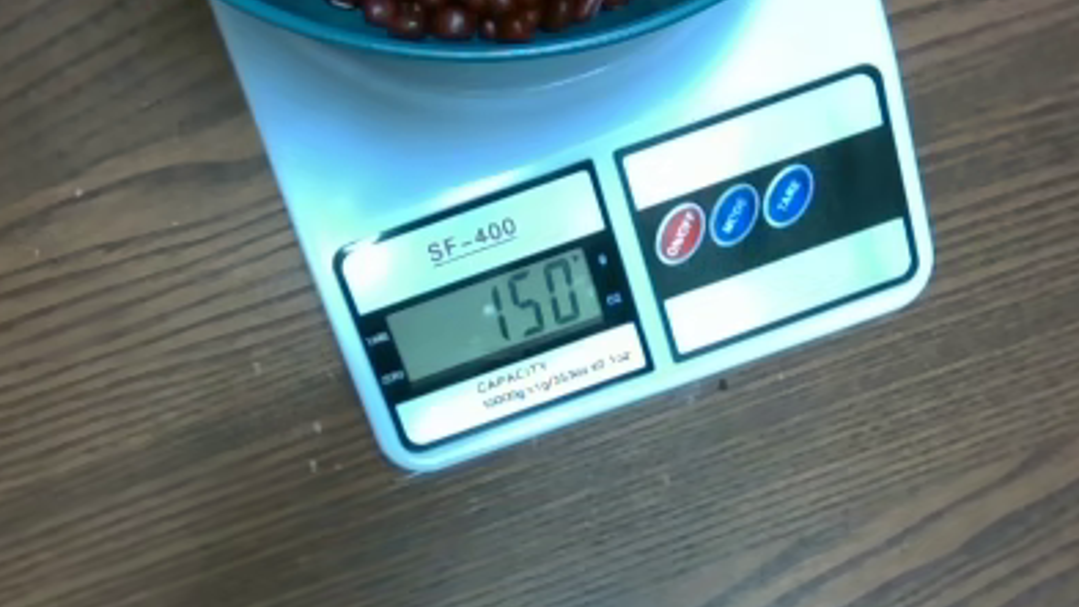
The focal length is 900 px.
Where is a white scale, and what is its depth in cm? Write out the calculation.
Pixel: (616, 215)
Opposite edges: (301, 243), (900, 82)
Apparent size = sqrt((900 - 301)^2 + (243 - 82)^2) = 620 px
True size: about 15.3 cm
Depth = focal length * true size / apparent size = 900 * 15.3 / 620 = 22.2 cm
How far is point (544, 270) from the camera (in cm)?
22.5
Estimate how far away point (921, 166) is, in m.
0.243
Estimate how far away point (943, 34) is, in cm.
23.7
